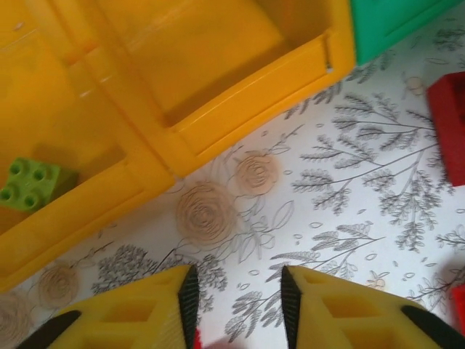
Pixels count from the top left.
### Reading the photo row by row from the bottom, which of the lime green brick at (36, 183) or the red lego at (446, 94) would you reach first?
The lime green brick

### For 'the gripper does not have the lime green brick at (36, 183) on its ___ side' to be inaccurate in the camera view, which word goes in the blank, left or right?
Left

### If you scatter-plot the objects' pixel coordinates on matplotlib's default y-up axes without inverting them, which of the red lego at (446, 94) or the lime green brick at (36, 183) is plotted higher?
The lime green brick

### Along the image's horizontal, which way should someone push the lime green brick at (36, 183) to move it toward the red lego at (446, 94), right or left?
Right

